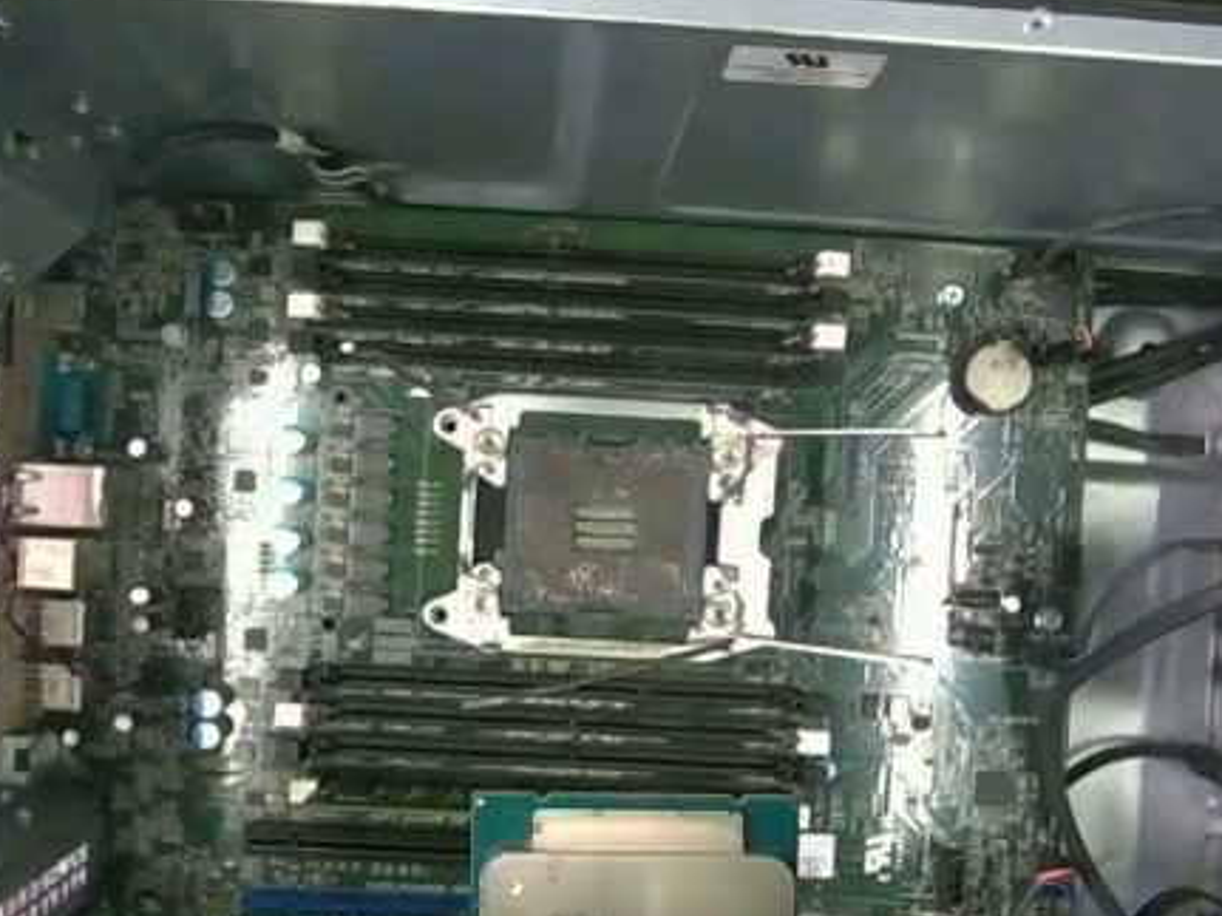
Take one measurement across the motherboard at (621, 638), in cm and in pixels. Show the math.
Actual size ≈ 30.4 cm
Edge pixels: (23, 632), (1064, 643)
Apparent size = sqrt((1064 - 23)^2 + (643 - 632)^2) = 1041 px
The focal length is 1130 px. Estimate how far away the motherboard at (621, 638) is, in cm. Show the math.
Distance = focal length * actual size / apparent size = 1130 * 30.4 / 1041 = 33.0 cm
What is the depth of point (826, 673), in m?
0.337
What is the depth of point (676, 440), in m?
0.332
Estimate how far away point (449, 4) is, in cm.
18.3
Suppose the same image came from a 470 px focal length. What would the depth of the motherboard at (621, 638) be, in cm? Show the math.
Distance = focal length * actual size / apparent size = 470 * 30.4 / 1041 = 13.7 cm
